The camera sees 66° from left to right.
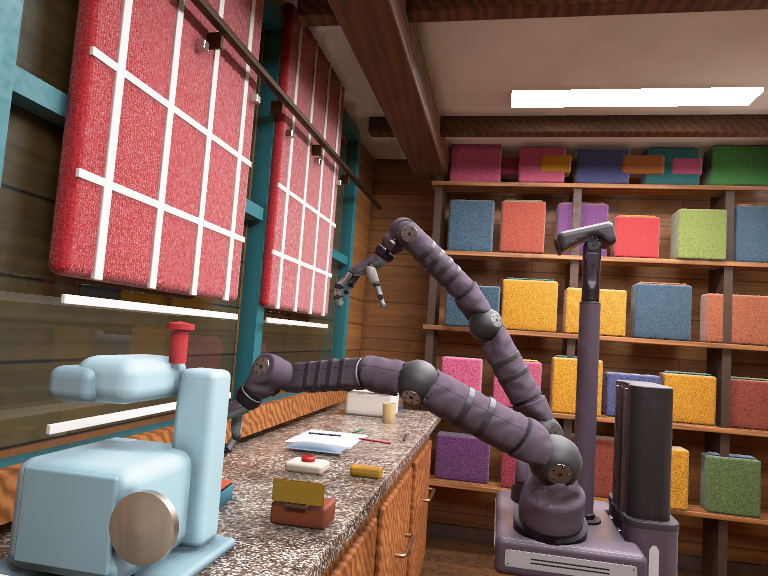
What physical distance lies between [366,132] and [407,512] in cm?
240.4

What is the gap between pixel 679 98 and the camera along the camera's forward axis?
2.992m

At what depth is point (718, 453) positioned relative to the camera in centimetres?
351.3

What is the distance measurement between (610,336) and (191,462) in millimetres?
3099

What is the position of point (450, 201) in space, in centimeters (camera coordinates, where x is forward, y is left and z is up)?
(395.7, -44.9, 58.4)

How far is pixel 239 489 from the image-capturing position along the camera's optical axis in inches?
62.29

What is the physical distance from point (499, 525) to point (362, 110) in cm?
269.6

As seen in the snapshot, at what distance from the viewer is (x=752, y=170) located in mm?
3561

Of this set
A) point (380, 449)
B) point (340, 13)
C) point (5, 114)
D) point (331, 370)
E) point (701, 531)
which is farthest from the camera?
point (701, 531)

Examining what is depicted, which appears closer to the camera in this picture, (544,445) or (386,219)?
(544,445)

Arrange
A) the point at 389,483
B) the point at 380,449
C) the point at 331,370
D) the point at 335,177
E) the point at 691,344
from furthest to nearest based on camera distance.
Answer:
1. the point at 691,344
2. the point at 335,177
3. the point at 380,449
4. the point at 389,483
5. the point at 331,370

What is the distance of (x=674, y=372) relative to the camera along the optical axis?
3629 millimetres

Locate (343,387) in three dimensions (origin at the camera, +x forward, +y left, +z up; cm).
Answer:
(135.1, 9.3, -23.0)

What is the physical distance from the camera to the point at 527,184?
3826 mm

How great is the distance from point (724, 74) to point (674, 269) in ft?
5.052

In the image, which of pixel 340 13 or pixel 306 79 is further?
pixel 306 79

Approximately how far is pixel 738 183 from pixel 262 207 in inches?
115.74

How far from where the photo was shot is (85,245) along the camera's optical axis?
128.1 cm

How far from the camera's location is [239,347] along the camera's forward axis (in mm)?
2287

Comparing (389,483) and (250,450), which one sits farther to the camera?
(250,450)

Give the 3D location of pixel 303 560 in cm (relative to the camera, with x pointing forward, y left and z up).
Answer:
(112.4, 15.4, -52.3)

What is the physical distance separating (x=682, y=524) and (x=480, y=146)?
2.807 metres

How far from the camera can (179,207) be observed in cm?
164.2
